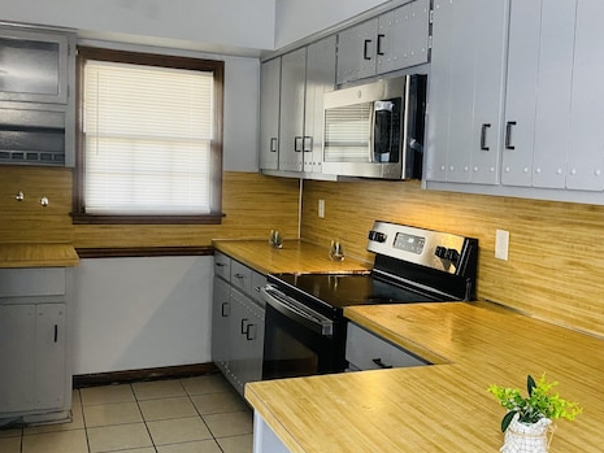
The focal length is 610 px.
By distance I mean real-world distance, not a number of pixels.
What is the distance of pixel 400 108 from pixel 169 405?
2.35 m

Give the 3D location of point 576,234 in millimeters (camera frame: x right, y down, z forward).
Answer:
(987, 28, 2231)

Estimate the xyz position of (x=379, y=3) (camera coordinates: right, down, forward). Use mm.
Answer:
(353, -1014, 2766)

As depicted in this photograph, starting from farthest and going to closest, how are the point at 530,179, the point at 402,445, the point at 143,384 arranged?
1. the point at 143,384
2. the point at 530,179
3. the point at 402,445

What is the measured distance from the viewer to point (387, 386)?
164 centimetres

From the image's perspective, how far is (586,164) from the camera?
1759 millimetres

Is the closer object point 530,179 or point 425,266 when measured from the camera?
point 530,179

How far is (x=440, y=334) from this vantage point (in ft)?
6.94

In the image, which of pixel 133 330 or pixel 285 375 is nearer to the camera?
pixel 285 375

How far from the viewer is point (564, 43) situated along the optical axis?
1.84m

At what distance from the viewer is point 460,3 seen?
229 centimetres

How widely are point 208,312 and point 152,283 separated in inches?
17.7

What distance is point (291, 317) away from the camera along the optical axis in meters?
2.87

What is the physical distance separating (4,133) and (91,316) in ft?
4.21

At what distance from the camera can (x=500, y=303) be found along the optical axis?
2.58 meters

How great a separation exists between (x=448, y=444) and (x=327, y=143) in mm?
2153

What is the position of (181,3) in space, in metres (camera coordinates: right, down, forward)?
(-0.75, -1.39, 3.76)

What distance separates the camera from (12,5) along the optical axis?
11.2 ft

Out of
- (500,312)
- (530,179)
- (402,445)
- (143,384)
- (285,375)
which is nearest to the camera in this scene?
(402,445)

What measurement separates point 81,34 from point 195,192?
1249 millimetres

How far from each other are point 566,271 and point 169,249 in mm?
2647

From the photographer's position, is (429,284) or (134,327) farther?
(134,327)

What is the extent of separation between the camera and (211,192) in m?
4.27
